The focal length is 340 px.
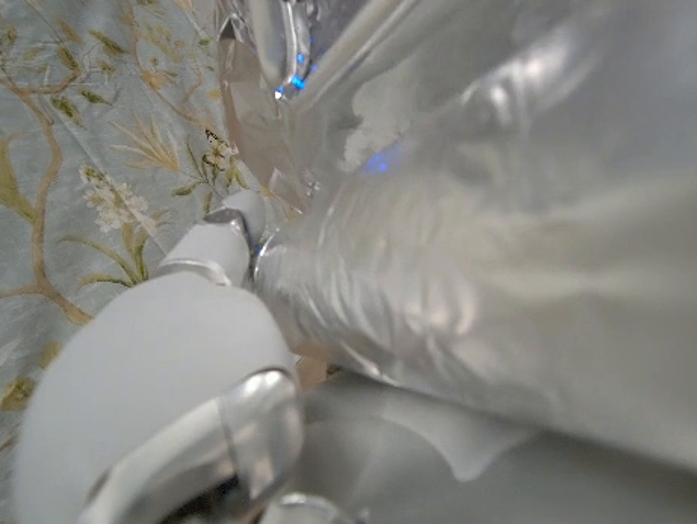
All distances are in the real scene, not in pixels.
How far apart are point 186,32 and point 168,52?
114 millimetres

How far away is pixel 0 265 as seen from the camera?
1.079 feet

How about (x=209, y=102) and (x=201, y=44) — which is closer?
(x=209, y=102)

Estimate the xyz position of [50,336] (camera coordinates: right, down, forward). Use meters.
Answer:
(-0.297, 0.069, 0.339)

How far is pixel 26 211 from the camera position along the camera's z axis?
0.362m

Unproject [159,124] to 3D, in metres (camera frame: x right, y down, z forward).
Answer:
(-0.307, -0.205, 0.555)

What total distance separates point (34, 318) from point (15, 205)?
0.114 m

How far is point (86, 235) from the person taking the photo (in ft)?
1.310

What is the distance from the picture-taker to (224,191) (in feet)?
1.968

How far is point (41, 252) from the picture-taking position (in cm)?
35.8

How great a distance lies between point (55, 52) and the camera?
46.5cm

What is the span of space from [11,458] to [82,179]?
0.282m

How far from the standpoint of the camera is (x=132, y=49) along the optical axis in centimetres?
58.5

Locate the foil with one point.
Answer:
(528, 273)

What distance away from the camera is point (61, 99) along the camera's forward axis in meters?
0.442

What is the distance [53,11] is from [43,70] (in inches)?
4.76

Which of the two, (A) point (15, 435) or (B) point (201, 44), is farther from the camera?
(B) point (201, 44)
